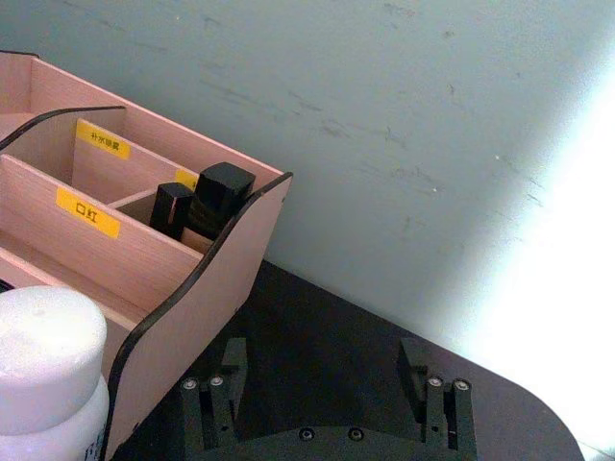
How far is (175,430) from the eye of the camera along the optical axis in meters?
0.239

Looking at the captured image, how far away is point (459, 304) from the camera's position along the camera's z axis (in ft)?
1.364

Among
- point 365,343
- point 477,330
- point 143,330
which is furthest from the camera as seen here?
point 477,330

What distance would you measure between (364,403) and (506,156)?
0.259m

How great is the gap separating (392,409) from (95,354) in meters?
0.277

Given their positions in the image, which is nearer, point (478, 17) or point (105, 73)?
point (478, 17)

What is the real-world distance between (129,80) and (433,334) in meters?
0.457

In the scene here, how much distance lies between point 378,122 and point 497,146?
0.113m

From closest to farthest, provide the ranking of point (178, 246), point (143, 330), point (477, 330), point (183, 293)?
1. point (143, 330)
2. point (183, 293)
3. point (178, 246)
4. point (477, 330)

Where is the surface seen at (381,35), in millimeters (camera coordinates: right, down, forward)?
(70, -180, 345)

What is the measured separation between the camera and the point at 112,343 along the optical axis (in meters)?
0.189

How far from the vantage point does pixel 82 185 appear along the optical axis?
0.315m

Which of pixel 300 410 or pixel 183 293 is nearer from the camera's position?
pixel 183 293

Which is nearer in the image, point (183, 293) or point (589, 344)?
point (183, 293)

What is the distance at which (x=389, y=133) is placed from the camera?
1.227 feet

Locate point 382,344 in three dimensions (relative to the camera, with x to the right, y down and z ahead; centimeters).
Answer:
(8.0, 11.7, 38.9)

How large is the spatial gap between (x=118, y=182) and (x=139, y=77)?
0.618 ft

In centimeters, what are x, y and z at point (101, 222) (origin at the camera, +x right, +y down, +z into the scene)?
(-13.0, -0.5, 24.0)

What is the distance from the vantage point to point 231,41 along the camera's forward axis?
0.384 metres

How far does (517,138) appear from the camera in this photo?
34.5 centimetres

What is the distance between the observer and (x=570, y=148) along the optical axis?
13.23 inches

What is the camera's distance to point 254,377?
295 mm

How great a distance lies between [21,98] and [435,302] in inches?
18.50
